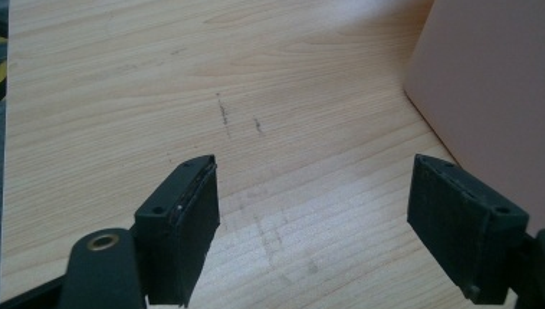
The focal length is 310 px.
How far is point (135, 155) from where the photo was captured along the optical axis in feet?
0.700

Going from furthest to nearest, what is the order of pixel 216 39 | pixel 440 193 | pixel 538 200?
pixel 216 39 → pixel 538 200 → pixel 440 193

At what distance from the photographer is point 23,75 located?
252mm

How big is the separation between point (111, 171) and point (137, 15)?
15.4cm

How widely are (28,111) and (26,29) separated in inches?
3.65

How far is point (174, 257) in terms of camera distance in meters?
0.070

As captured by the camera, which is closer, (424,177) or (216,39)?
(424,177)

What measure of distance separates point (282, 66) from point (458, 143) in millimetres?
136

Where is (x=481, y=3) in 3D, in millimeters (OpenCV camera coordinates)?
(100, -72, 146)

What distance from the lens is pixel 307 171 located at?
20.2 centimetres

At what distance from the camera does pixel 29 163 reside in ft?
0.705

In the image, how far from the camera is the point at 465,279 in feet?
0.241

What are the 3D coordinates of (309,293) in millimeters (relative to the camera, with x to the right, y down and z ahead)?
(20, 76, 168)

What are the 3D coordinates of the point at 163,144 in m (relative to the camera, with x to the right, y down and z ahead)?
(-0.075, -0.007, 0.217)

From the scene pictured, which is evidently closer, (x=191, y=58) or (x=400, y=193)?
(x=400, y=193)

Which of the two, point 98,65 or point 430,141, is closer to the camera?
point 430,141

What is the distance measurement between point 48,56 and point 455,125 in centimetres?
31.2

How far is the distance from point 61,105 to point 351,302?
24.2 centimetres

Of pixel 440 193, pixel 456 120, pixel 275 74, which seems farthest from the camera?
pixel 275 74

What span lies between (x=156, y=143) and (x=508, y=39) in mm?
209

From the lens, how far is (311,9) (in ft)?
0.902

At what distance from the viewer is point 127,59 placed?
0.837 feet

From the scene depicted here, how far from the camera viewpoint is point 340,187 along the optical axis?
0.196 meters
